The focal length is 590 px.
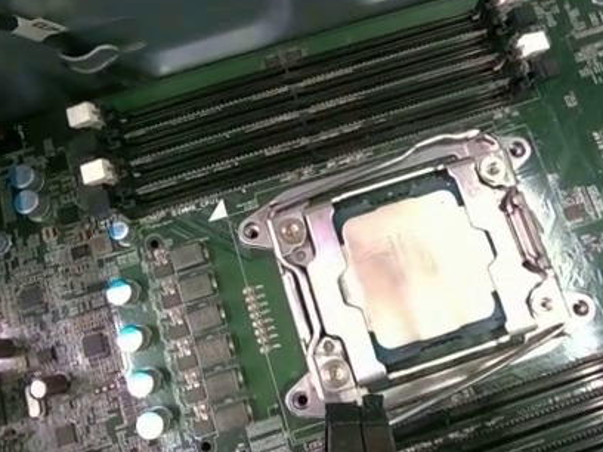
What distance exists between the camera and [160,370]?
0.620 feet

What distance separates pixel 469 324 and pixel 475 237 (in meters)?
0.027

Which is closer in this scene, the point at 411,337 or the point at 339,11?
the point at 411,337

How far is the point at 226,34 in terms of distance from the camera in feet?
0.659

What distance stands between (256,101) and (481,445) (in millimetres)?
132

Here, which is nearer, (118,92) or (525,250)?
(525,250)

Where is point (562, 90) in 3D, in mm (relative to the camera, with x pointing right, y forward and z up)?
(92, 201, 48)

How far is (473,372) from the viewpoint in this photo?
0.183 metres

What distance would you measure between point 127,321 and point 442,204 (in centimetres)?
10.7

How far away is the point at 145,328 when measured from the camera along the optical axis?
0.621 feet

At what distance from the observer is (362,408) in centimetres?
14.6

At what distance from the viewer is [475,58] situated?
20.2 cm

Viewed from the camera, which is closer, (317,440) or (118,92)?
(317,440)

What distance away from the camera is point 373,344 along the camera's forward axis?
183 millimetres

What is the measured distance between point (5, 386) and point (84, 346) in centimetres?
2.8

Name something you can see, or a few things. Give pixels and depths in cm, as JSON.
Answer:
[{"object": "cpu cover", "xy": [299, 269], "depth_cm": 18.8}]

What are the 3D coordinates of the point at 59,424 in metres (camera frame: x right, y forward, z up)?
(-0.075, 0.187, -0.062)

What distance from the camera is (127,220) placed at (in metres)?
0.195
